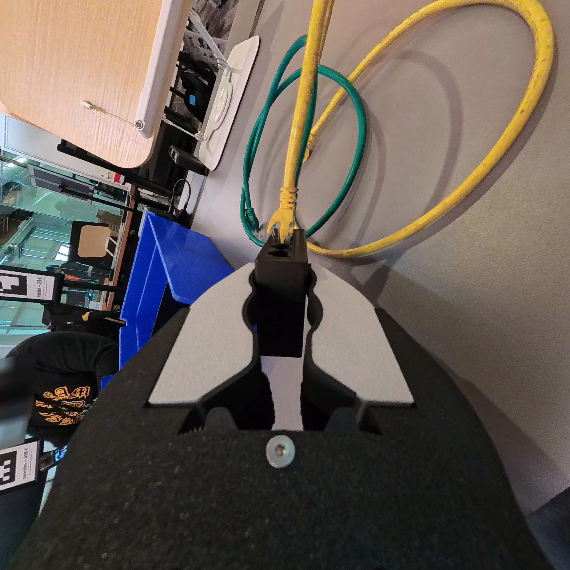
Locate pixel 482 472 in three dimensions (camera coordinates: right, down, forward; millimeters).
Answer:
(41, 39, 49)

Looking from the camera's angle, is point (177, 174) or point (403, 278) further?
point (177, 174)

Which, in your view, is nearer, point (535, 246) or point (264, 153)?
point (535, 246)

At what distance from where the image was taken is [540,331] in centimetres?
10.4

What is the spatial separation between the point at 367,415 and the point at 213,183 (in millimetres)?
496

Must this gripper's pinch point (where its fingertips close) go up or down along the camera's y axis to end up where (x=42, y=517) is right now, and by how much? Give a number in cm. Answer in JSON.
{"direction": "down", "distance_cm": 5.3}

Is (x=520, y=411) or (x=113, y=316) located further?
(x=113, y=316)

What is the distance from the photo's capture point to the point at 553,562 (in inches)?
3.60

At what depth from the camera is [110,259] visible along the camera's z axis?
2.553 m

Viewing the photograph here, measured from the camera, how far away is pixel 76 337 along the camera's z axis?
944mm

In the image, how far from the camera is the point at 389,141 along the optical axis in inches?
6.94

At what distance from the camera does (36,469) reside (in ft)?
3.770

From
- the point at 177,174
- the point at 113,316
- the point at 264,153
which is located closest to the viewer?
the point at 264,153

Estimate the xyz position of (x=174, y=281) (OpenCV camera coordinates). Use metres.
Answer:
(-0.095, -0.003, 0.207)

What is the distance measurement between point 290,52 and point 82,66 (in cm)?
32.6

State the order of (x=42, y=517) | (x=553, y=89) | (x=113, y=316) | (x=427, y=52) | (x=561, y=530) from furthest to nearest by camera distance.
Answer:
(x=113, y=316), (x=427, y=52), (x=553, y=89), (x=561, y=530), (x=42, y=517)

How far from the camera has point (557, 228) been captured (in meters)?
0.104

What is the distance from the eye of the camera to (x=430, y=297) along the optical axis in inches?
5.47

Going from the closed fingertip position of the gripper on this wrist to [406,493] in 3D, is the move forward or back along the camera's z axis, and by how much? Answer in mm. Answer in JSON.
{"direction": "back", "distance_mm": 99}

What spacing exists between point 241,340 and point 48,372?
1261 mm

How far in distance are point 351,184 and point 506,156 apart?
9.1 centimetres

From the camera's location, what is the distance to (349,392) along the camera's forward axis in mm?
64

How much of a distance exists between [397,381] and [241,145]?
42.2 cm

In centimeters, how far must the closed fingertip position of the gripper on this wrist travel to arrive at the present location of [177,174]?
192.6

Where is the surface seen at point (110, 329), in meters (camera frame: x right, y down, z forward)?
(-0.885, 0.226, 1.216)

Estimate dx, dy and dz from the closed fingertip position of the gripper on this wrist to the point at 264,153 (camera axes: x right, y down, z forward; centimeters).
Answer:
(-2.6, -16.8, 17.9)
